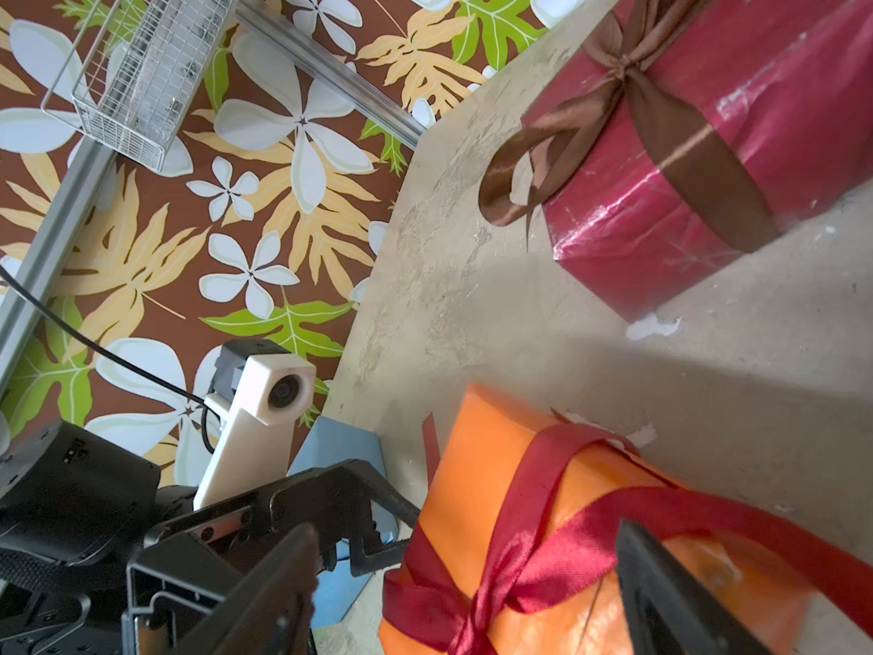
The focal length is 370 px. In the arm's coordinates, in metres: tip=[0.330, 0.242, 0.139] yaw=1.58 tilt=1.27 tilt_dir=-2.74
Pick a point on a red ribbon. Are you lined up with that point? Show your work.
Red ribbon: pixel (535, 574)
Going straight down, the gripper lands at: (571, 559)
Gap right in the picture ≈ -0.016 m
Gap up in the picture ≈ -0.004 m
Picture right, in the arm's axes = (cos(yaw), sin(yaw)) = (cos(1.58), sin(1.58)) = (-0.009, 1.000)
Picture up, in the arm's axes = (-sin(yaw), cos(yaw)) = (-1.000, -0.009)
Move = gap right * picture right + gap up * picture up = -0.016 * (-0.009, 1.000) + (-0.004) * (-1.000, -0.009) = (0.004, -0.016) m
New position = tip + move = (0.330, 0.242) + (0.004, -0.016) = (0.334, 0.226) m
Distance to move = sqrt(0.004^2 + (-0.016)^2) = 0.016 m
Lined up (within 0.02 m)? 0.016 < 0.02, so yes
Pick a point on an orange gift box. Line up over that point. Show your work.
Orange gift box: pixel (575, 631)
Going straight down, the gripper lands at: (571, 559)
Gap right in the picture ≈ -0.006 m
Gap up in the picture ≈ -0.018 m
Picture right, in the arm's axes = (cos(yaw), sin(yaw)) = (cos(1.58), sin(1.58)) = (-0.009, 1.000)
Picture up, in the arm's axes = (-sin(yaw), cos(yaw)) = (-1.000, -0.009)
Move = gap right * picture right + gap up * picture up = -0.006 * (-0.009, 1.000) + (-0.018) * (-1.000, -0.009) = (0.018, -0.006) m
New position = tip + move = (0.330, 0.242) + (0.018, -0.006) = (0.348, 0.236) m
Distance to move = sqrt(0.018^2 + (-0.006)^2) = 0.019 m
Lined up to begin with (within 0.02 m)? 0.019 < 0.02, so yes
